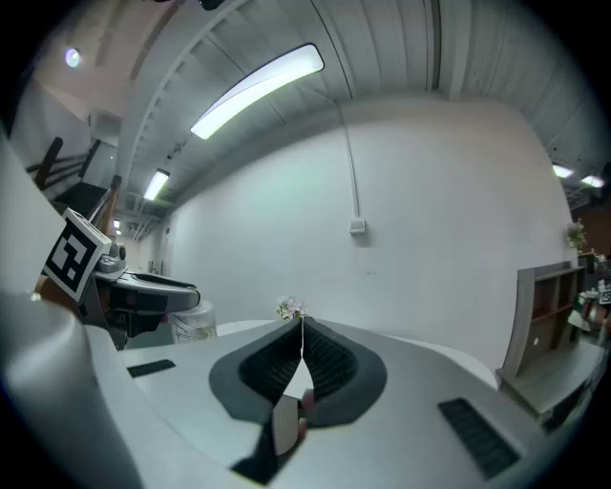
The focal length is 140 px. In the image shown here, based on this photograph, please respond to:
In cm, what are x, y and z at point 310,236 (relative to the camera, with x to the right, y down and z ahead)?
(3.1, -5.6, 88.2)

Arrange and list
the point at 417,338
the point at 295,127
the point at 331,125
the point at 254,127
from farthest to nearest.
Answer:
the point at 254,127 → the point at 295,127 → the point at 331,125 → the point at 417,338

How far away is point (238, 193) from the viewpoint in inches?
51.07

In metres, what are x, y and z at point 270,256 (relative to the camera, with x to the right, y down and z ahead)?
(-0.247, 0.077, 0.996)

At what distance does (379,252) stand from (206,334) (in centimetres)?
75.1

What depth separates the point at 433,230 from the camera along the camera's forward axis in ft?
1.906

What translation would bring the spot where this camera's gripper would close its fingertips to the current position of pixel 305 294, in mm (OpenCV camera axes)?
(3, 242, 732)

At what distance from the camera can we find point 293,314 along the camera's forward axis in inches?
23.97

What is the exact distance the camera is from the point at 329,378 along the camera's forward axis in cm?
7.0

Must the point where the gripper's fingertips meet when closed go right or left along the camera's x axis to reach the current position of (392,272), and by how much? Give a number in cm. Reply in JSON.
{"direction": "right", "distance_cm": 44.1}

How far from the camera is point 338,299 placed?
749 mm

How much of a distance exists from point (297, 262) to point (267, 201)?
556mm

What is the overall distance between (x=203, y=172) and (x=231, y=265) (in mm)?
1770

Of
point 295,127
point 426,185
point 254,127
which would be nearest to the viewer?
point 426,185

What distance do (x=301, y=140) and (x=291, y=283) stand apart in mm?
1126

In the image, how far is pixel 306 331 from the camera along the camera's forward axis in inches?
3.89

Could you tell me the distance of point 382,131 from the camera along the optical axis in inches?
29.96

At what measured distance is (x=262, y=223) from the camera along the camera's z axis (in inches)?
42.64

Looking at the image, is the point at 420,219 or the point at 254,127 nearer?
the point at 420,219

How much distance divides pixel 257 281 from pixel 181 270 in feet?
5.224

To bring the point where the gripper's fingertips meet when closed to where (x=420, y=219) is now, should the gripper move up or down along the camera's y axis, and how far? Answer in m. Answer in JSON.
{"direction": "up", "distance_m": 0.188}

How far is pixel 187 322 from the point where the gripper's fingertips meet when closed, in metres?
0.139

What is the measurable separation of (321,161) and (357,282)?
828 mm

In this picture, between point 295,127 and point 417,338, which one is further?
point 295,127

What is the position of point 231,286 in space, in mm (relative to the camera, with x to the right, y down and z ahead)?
(-636, 348, 1135)

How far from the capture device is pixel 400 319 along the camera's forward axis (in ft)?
1.937

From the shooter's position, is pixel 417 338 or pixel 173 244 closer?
pixel 417 338
